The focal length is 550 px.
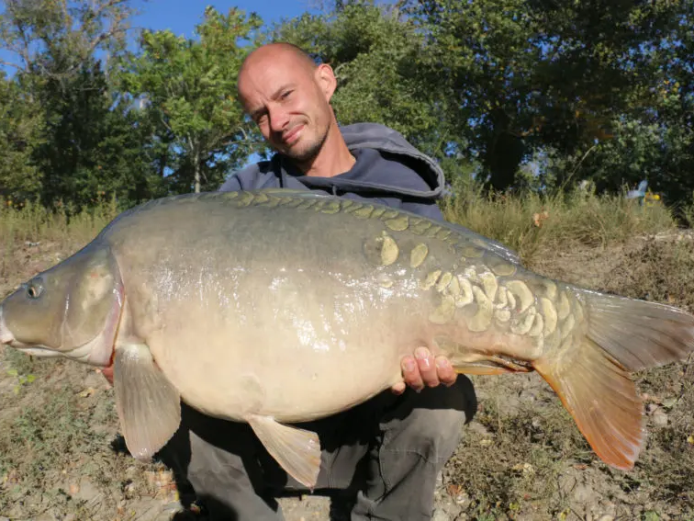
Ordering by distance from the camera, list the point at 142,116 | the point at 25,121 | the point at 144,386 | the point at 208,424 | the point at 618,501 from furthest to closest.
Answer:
the point at 142,116 > the point at 25,121 > the point at 618,501 > the point at 208,424 > the point at 144,386

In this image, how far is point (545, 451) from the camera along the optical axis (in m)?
2.34

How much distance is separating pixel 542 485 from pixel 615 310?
1051 mm

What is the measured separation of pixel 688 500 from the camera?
1991mm

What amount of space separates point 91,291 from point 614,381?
4.47 ft

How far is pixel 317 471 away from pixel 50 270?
0.90m

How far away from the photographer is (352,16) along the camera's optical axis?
1752 cm

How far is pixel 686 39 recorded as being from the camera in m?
8.68

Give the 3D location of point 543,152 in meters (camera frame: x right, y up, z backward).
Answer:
(3.96, 2.18, -11.13)

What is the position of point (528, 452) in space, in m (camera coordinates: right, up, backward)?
(0.77, -0.81, -2.35)

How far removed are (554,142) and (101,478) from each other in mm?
9711

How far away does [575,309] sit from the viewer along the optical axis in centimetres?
142

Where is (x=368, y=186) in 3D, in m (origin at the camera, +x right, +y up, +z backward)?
(0.08, 0.27, -2.01)

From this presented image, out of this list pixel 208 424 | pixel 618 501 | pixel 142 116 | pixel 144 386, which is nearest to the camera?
pixel 144 386

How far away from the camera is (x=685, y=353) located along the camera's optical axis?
4.35 ft

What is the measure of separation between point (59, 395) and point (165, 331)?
236 cm

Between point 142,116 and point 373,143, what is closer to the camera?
point 373,143

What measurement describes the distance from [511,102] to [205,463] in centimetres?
921

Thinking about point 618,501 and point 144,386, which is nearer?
point 144,386

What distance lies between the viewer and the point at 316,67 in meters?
2.38

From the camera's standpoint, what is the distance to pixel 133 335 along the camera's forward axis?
1.43 metres

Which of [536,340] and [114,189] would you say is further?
[114,189]

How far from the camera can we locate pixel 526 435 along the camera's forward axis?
2475mm
